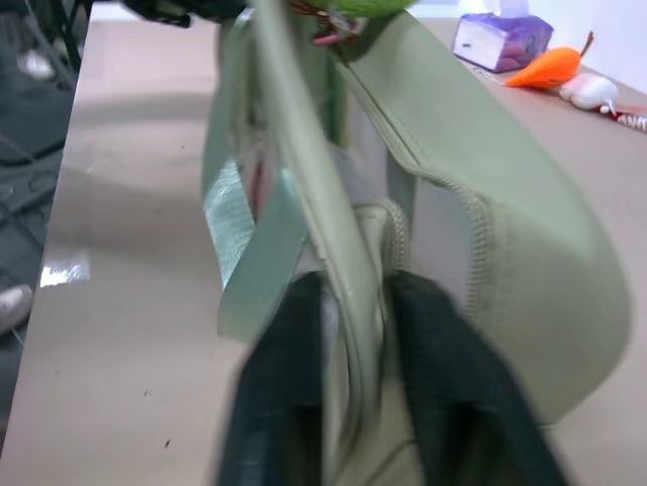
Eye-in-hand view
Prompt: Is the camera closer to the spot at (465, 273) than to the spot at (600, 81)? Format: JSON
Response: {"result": true}

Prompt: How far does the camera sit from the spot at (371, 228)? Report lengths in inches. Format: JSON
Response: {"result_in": 3.7}

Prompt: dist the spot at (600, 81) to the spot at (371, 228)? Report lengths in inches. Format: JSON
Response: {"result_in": 22.6}

